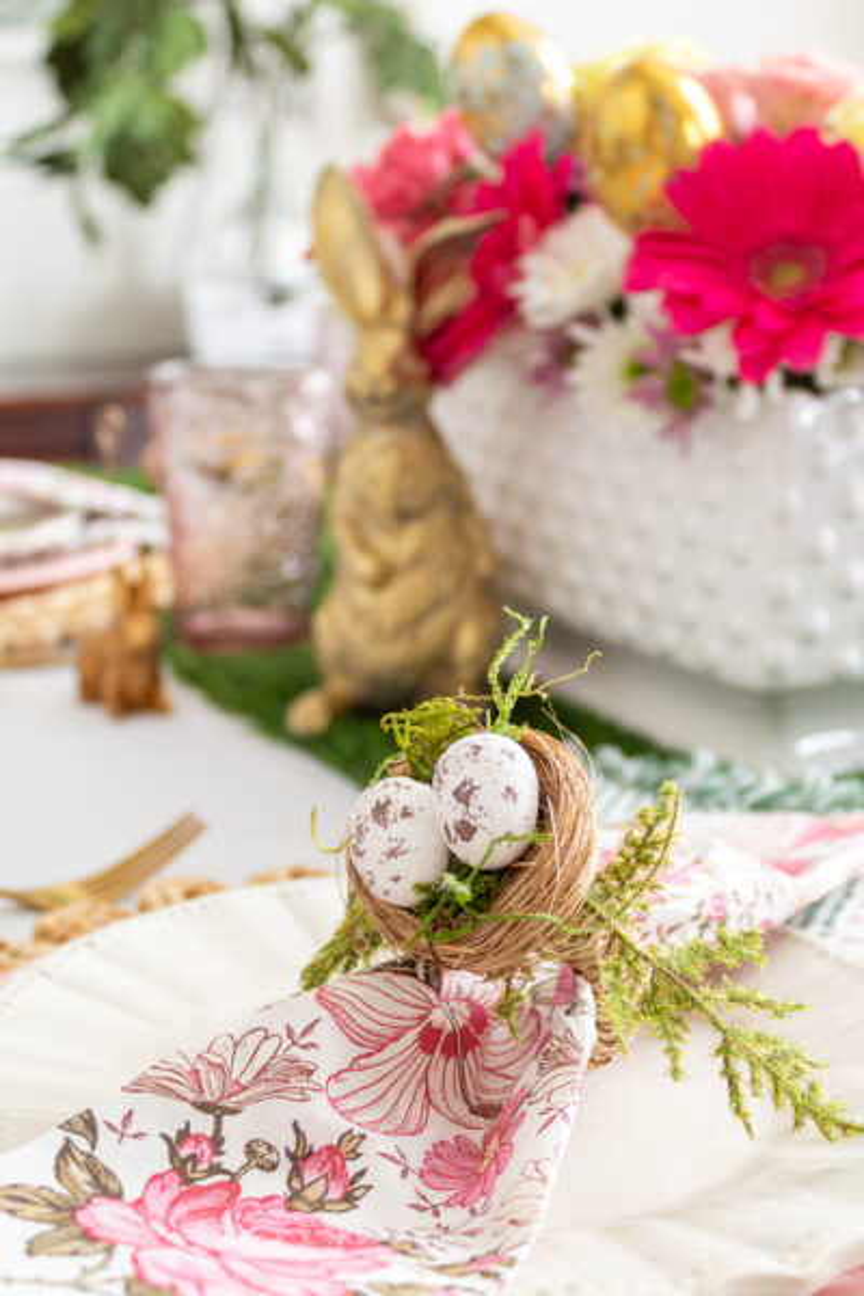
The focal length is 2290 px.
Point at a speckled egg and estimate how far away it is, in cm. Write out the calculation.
Location: (487, 798)
Edges: (482, 735), (489, 867)
Size in pixels = √((489 - 482)² + (867 - 735)²) = 132 px
Physical size ≈ 2.7 cm
Distance = focal length × physical size / size in pixels = 2290 × 2.7 / 132 = 46.8 cm
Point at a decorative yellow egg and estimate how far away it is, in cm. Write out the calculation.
Location: (644, 139)
Edges: (612, 217), (675, 70)
Size in pixels = √((675 - 612)² + (217 - 70)²) = 160 px
Physical size ≈ 5.2 cm
Distance = focal length × physical size / size in pixels = 2290 × 5.2 / 160 = 74.4 cm
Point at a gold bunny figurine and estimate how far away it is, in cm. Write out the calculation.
Location: (398, 484)
Edges: (342, 173), (402, 700)
Size in pixels = √((402 - 342)² + (700 - 173)²) = 530 px
Physical size ≈ 19.3 cm
Distance = focal length × physical size / size in pixels = 2290 × 19.3 / 530 = 83.4 cm
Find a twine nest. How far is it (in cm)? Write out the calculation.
Location: (525, 891)
Edges: (482, 973), (582, 765)
Size in pixels = √((582 - 482)² + (973 - 765)²) = 231 px
Physical size ≈ 4.9 cm
Distance = focal length × physical size / size in pixels = 2290 × 4.9 / 231 = 48.6 cm
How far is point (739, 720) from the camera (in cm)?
80.3
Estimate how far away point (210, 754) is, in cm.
82.8
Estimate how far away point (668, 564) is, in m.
0.811
